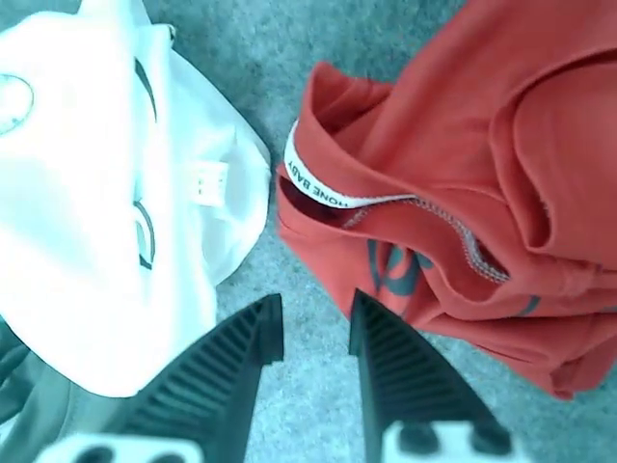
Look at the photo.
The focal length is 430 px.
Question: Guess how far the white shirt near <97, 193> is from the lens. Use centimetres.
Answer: 13.6cm

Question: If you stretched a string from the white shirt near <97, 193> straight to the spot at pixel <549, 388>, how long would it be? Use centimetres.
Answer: 21.1cm

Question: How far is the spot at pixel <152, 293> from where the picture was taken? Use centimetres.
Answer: 14.4cm

